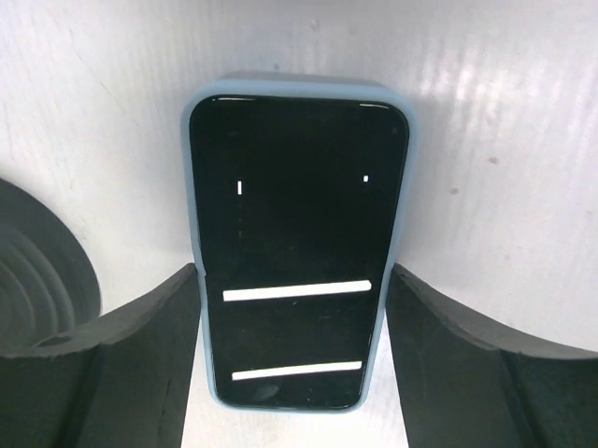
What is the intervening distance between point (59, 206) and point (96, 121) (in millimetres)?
48

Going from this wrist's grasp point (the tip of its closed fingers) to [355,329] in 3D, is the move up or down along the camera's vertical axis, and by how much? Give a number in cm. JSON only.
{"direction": "down", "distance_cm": 2.4}

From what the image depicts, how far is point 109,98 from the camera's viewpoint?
13.8cm

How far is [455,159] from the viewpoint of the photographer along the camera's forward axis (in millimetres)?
128

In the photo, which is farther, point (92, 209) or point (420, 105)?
point (92, 209)

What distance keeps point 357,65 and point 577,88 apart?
69mm

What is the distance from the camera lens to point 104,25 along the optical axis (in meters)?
0.126

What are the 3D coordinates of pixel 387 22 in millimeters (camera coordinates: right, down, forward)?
(27, -65, 113)

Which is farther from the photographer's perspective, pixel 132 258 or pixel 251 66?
pixel 132 258

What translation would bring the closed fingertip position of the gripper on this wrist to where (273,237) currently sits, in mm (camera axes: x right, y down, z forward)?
(-8, -15, -19)

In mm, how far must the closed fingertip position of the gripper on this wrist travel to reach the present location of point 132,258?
80

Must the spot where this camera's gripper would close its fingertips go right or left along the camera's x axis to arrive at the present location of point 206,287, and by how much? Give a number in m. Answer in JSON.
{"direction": "left", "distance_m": 0.034}

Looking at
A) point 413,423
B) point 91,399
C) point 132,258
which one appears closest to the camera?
point 91,399

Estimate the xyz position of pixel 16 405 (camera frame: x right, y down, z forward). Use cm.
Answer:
(-4.1, 2.6, 5.2)

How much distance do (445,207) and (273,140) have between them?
0.228 ft

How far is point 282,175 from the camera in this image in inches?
4.70

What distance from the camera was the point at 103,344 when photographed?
70mm

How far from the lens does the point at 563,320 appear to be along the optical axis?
15.0 cm

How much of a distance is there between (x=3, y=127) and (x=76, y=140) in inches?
1.28

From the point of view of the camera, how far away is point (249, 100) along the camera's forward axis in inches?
4.29

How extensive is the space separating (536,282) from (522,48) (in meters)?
0.088

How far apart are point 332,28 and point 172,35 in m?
0.055

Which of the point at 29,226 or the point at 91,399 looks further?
the point at 29,226

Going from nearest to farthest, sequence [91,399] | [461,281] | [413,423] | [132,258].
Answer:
[91,399]
[413,423]
[461,281]
[132,258]

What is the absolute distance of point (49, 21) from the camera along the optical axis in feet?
0.421

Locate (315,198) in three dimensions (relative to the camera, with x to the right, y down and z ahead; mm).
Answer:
(5, -10, 123)

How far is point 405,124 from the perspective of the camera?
11.3 centimetres
